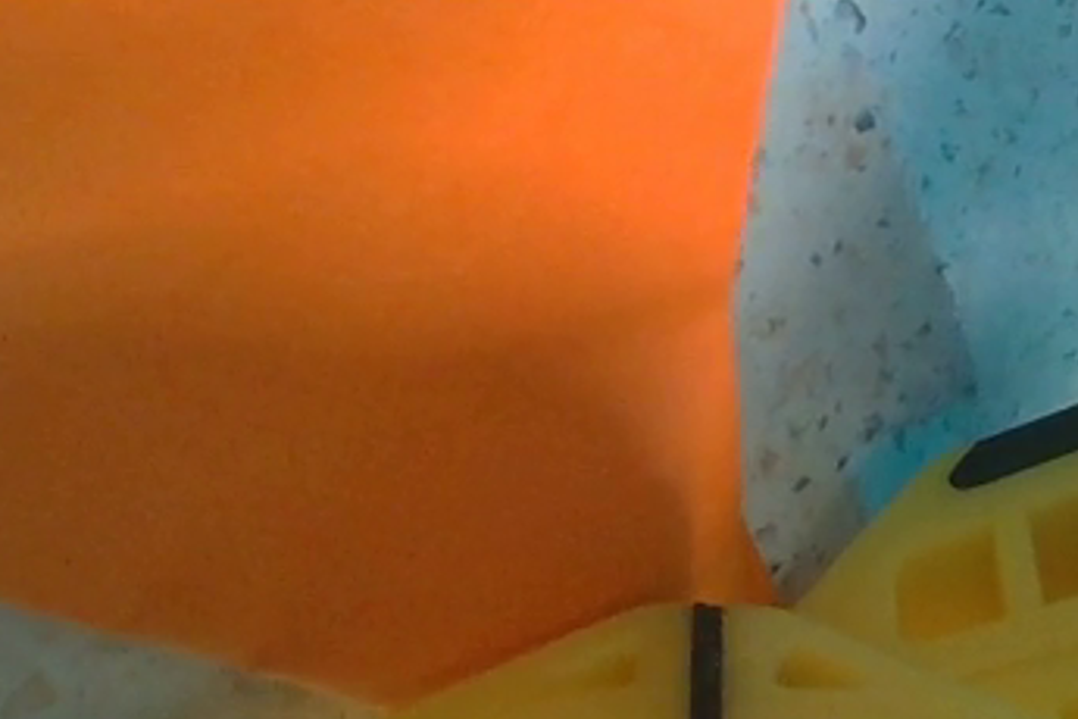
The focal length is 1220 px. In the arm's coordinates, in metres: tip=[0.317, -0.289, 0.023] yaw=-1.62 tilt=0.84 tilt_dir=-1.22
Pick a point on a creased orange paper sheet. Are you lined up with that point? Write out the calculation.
Creased orange paper sheet: pixel (229, 101)
Where the gripper would land if lowered vertically: (594, 614)
Gap right in the picture ≈ -0.033 m
Gap up in the picture ≈ 0.045 m
Picture right, in the arm's axes = (cos(yaw), sin(yaw)) = (cos(-1.62), sin(-1.62)) = (-0.049, -0.999)
Picture up, in the arm's axes = (-sin(yaw), cos(yaw)) = (0.999, -0.049)
Move = gap right * picture right + gap up * picture up = -0.033 * (-0.049, -0.999) + 0.045 * (0.999, -0.049) = (0.047, 0.031) m
Goal = tip + move = (0.317, -0.289) + (0.047, 0.031) = (0.364, -0.258) m
Length of the move = sqrt(0.047^2 + 0.031^2) = 0.056 m
Lined up (within 0.02 m)? 0.056 >= 0.02, so no
